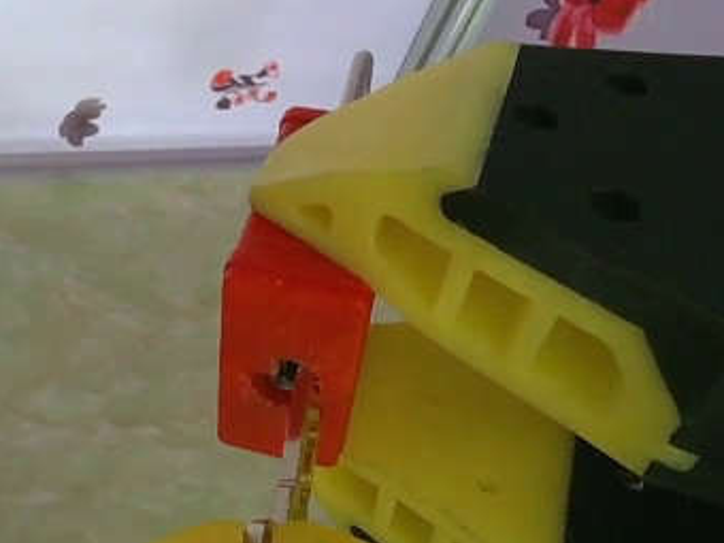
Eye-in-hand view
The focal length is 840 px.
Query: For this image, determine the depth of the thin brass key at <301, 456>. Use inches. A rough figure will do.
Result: Around 5 inches
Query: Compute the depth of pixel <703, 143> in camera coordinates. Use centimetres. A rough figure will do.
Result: Around 11 centimetres
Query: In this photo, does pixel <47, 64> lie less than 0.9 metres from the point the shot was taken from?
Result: Yes
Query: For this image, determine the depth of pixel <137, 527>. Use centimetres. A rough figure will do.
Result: Around 40 centimetres
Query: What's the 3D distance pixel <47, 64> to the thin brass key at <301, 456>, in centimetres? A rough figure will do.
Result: Around 50 centimetres
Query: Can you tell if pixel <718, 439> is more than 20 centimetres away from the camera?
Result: No
